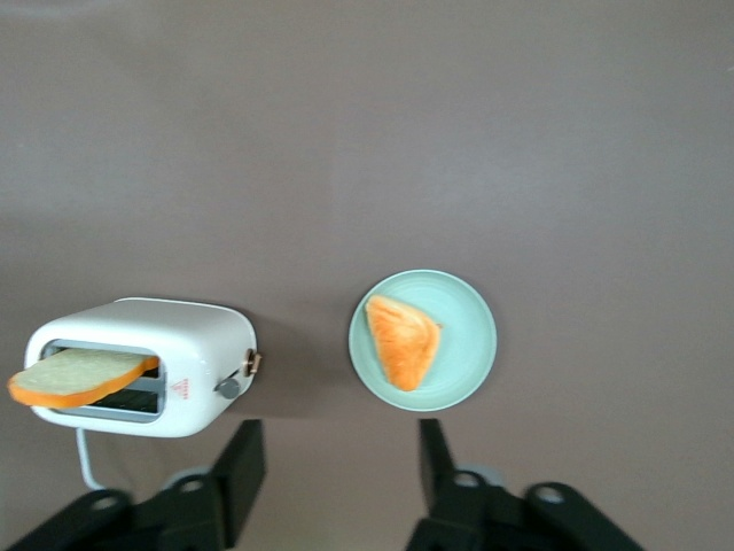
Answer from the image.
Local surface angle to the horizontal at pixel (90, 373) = 82 degrees
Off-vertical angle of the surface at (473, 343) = 79 degrees
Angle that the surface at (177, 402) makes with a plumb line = 88 degrees
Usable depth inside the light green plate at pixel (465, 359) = 13 millimeters
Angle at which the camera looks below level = 83 degrees
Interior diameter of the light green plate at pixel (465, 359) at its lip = 189 millimeters
